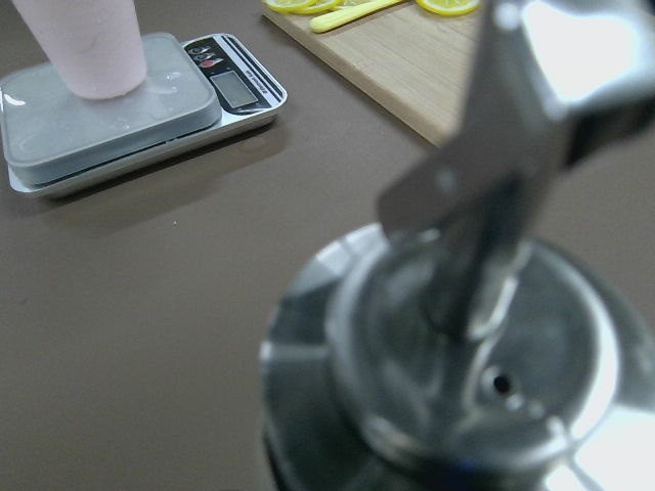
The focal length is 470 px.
<question>Who's farther from the camera here, the surface at (39, 236) or the surface at (603, 341)?</question>
<answer>The surface at (39, 236).</answer>
<question>What is the distance between the camera and the surface at (387, 128)?</question>
<answer>0.365 metres.</answer>
<question>What's the range from the camera to the surface at (136, 260)?</question>
<answer>0.291 metres.</answer>
<question>Would the surface at (490, 151) be more than 0.03 metres from the camera in this shot?</question>
<answer>Yes.</answer>
<question>Which has more distance from the camera: the surface at (49, 50) or the surface at (413, 349)?</question>
<answer>The surface at (49, 50).</answer>
<question>How far are the surface at (413, 349) and the surface at (39, 236) from each other?</question>
<answer>0.288 metres.</answer>
<question>How far off is the surface at (387, 128) from the surface at (603, 341)?</question>
<answer>0.272 metres.</answer>
